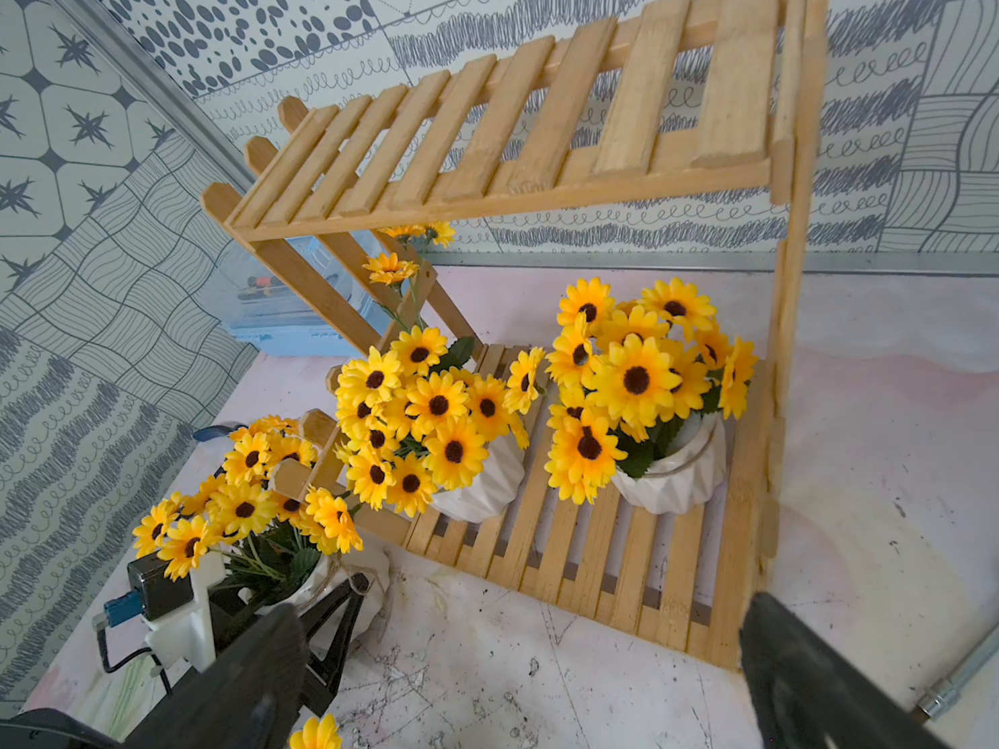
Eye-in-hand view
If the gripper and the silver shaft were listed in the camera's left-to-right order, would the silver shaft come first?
no
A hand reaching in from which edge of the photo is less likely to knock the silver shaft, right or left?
left
